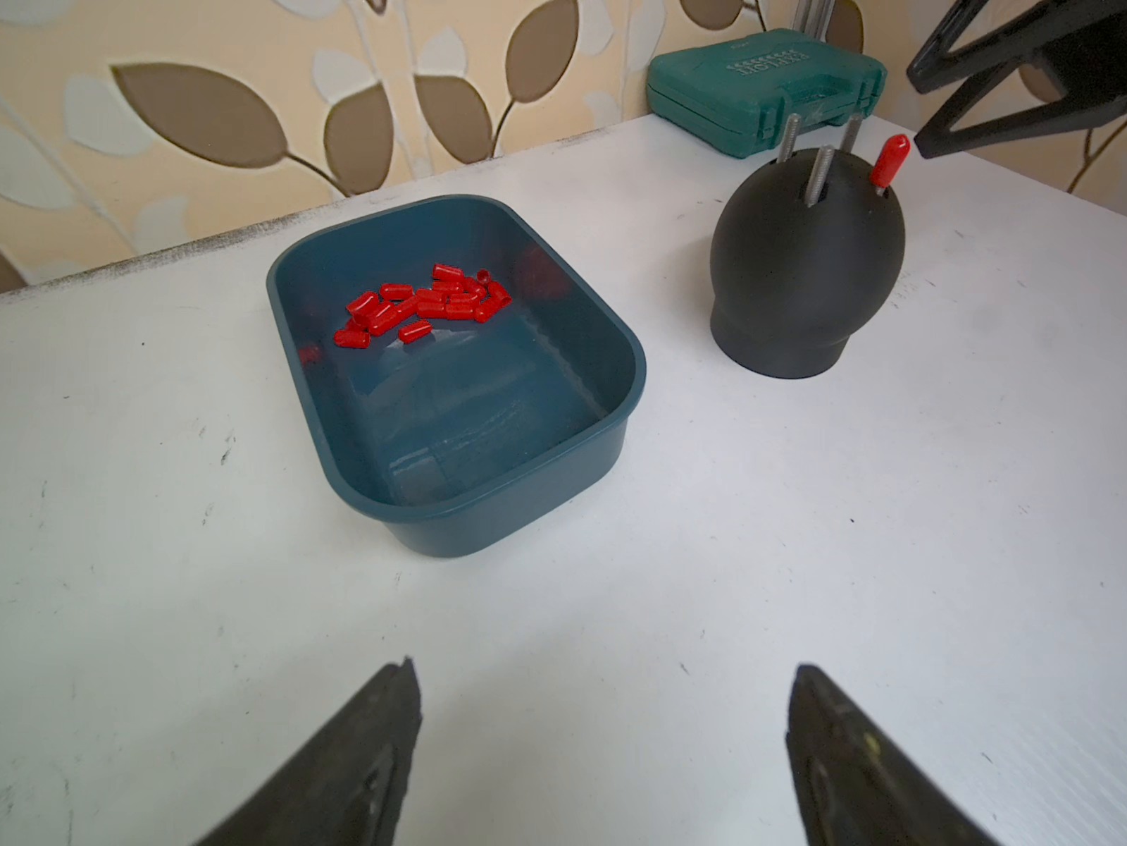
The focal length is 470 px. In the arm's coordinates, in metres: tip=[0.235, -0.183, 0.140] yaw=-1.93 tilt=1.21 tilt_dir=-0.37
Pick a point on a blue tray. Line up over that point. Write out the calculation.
Blue tray: at (465, 427)
Where the gripper would land: (595, 787)
Error right in the picture ~ -0.086 m
Error up in the picture ~ 0.175 m
Picture right, in the arm's axes = (cos(yaw), sin(yaw)) = (cos(-1.93), sin(-1.93)) = (-0.352, -0.936)
Picture up, in the arm's axes = (-sin(yaw), cos(yaw)) = (0.936, -0.352)
Move = error right * picture right + error up * picture up = -0.086 * (-0.352, -0.936) + 0.175 * (0.936, -0.352) = (0.194, 0.019) m
New position = tip + move = (0.235, -0.183) + (0.194, 0.019) = (0.429, -0.164) m
Length of the move = sqrt(0.194**2 + 0.019**2) = 0.195 m
Lined up to begin with (within 0.02 m)? 0.195 >= 0.02, so no
